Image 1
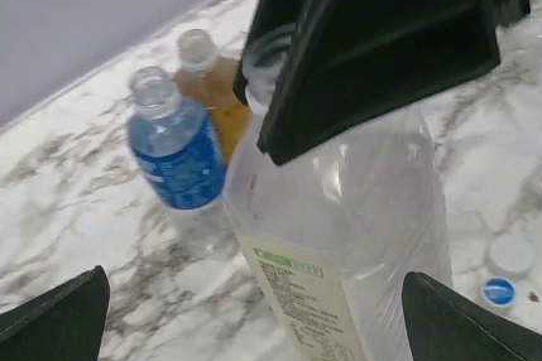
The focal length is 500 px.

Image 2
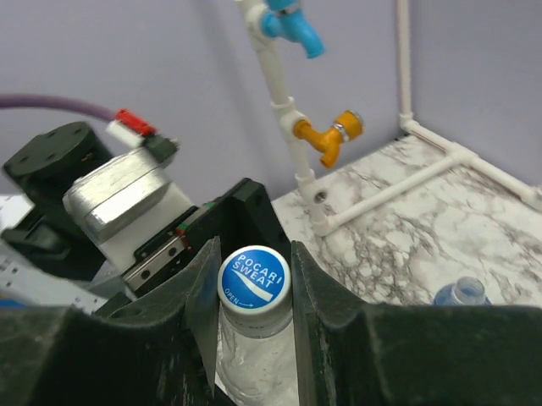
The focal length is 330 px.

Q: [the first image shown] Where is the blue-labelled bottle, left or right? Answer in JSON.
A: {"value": "left"}
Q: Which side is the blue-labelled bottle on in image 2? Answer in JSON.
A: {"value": "right"}
